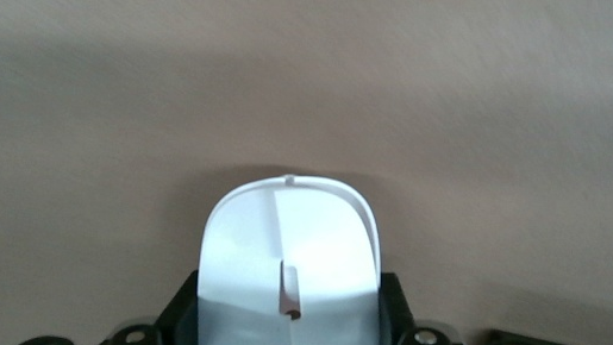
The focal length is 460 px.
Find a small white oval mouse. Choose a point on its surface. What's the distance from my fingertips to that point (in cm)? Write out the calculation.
Where the fingertips would meet: at (293, 312), depth ≈ 16.4 cm
Small white oval mouse: at (288, 278), depth ≈ 13.0 cm
Forward = object depth − fingertip depth = 13.0 − 16.4 = -3.4 cm
Right of the fingertips ≈ 0.1 cm
Down from the fingertips ≈ -2.3 cm
Total distance = √(forward² + right² + down²) = √((-3.4)² + 0.1² + (-2.3)²) = 4.1 cm
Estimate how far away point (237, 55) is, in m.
0.15
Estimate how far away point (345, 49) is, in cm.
15.5
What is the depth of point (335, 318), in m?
0.13
